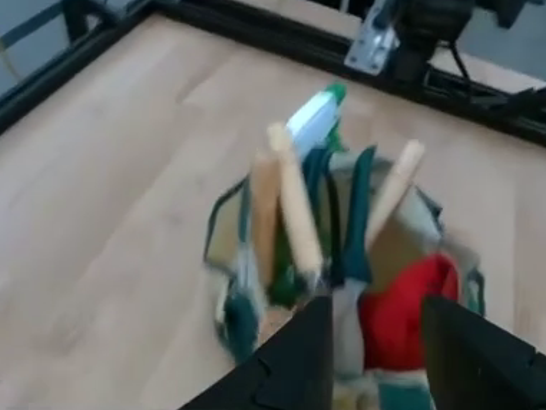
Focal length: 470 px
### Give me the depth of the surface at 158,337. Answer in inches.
It's roughly 14.7 inches from the lens.

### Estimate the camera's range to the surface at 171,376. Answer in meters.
That's 0.355 meters.

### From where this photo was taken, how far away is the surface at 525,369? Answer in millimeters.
The depth is 63 millimeters.

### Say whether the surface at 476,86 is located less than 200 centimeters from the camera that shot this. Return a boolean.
true

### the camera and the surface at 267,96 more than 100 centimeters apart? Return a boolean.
false

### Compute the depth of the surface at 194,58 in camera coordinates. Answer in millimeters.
The camera is 630 millimeters from the surface at 194,58.

